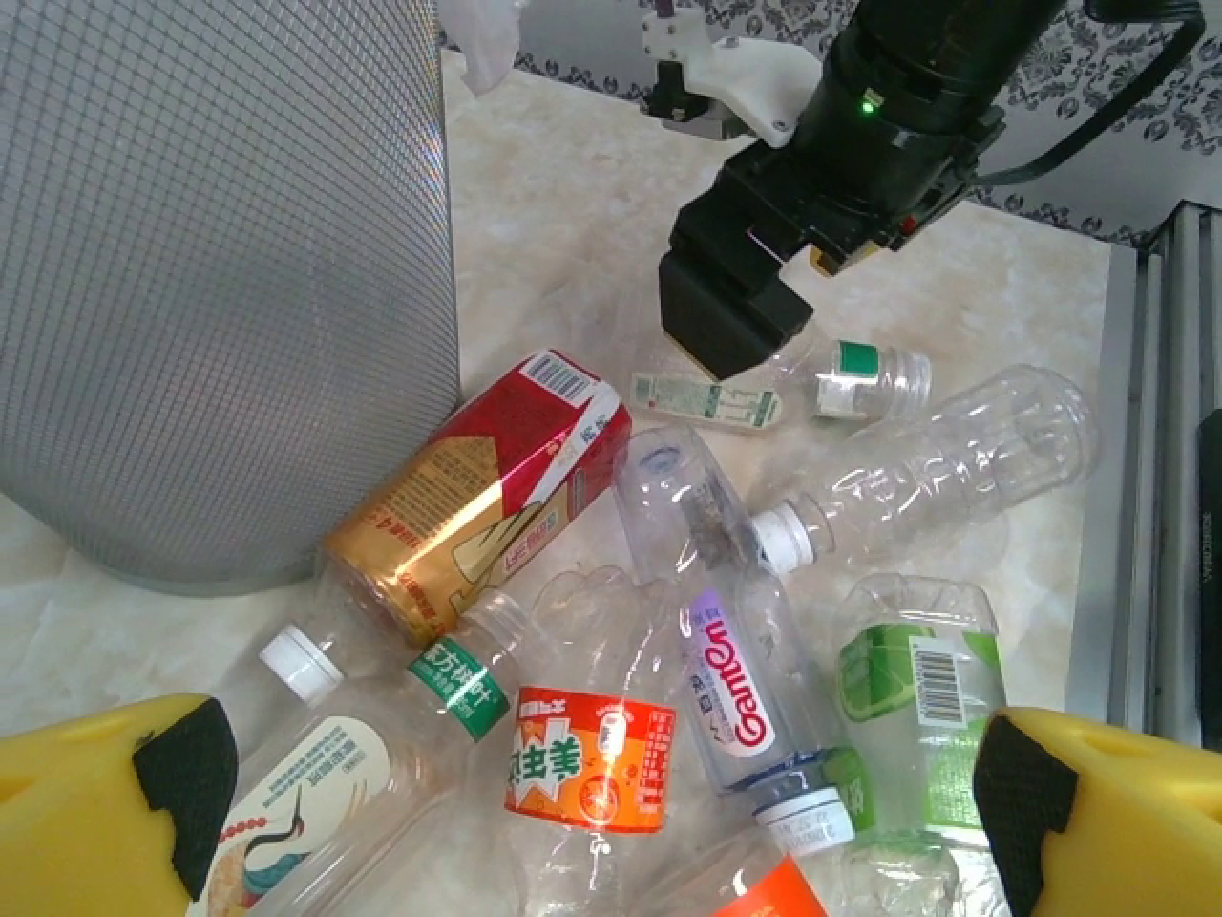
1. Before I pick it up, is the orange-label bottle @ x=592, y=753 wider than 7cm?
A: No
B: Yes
A: No
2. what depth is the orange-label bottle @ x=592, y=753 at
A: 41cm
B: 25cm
B: 25cm
